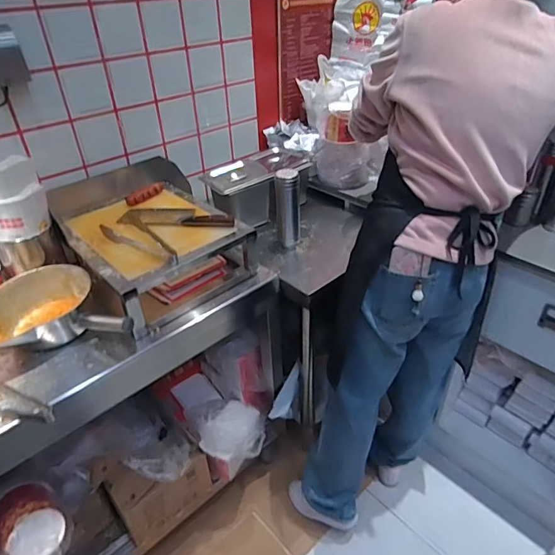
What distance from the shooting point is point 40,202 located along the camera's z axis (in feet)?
3.109

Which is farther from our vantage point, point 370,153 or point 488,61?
point 370,153

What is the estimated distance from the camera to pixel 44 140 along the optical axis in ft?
3.375

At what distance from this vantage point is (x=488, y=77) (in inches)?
30.38

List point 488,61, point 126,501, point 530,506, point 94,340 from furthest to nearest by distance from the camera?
1. point 530,506
2. point 126,501
3. point 94,340
4. point 488,61

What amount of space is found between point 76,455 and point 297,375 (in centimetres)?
61.7

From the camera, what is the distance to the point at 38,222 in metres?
0.943

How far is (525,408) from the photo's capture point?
4.278 feet

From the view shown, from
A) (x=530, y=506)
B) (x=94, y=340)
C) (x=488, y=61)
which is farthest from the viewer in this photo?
(x=530, y=506)

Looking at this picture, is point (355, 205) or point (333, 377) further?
point (355, 205)

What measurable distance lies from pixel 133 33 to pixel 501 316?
3.841ft

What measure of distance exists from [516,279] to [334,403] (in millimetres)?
530

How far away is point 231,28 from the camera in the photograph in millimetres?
1242

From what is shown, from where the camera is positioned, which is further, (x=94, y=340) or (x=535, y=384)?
(x=535, y=384)

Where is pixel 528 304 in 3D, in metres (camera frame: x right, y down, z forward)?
(0.603, 0.064, 1.034)

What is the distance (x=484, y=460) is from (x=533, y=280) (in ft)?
2.272

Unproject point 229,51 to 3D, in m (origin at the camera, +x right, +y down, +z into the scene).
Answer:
(-0.144, -0.677, 1.294)

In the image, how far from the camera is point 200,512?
1.351 metres

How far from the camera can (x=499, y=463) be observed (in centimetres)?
135.7

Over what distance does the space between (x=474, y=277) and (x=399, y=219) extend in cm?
20.9

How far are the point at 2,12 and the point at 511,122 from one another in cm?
101.2

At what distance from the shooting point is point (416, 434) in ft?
4.085

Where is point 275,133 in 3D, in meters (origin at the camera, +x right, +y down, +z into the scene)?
(-0.007, -0.475, 1.426)
